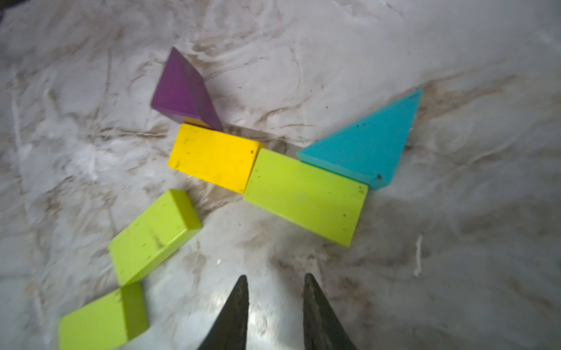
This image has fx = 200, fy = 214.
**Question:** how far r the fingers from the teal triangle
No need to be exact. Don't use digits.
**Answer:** seven centimetres

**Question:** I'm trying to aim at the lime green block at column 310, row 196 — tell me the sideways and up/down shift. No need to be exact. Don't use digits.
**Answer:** two centimetres right, then three centimetres up

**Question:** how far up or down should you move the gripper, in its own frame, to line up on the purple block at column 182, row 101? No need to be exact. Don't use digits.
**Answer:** seven centimetres up

